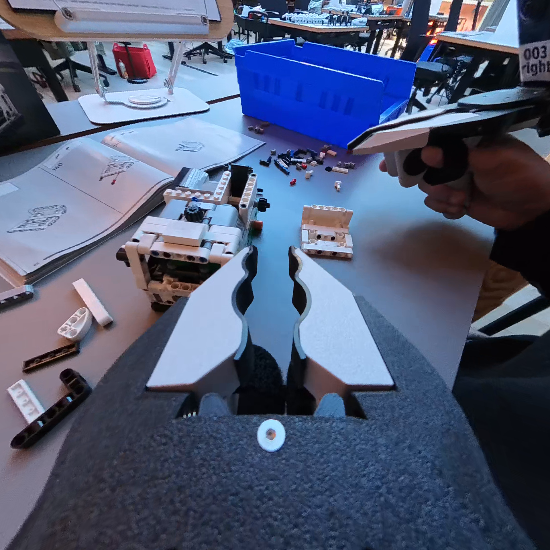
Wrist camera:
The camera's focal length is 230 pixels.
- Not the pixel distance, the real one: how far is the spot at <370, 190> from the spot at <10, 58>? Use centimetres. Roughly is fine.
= 51
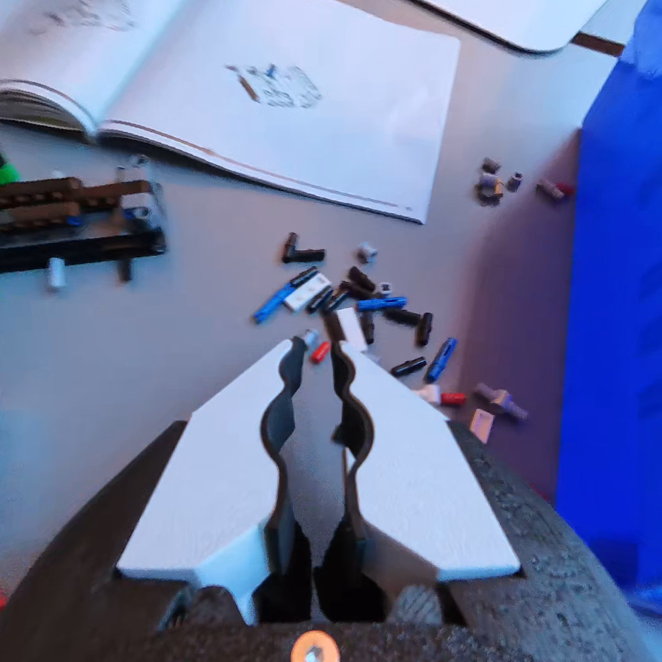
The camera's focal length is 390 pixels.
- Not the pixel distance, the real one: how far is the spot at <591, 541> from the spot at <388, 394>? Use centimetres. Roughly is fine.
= 10
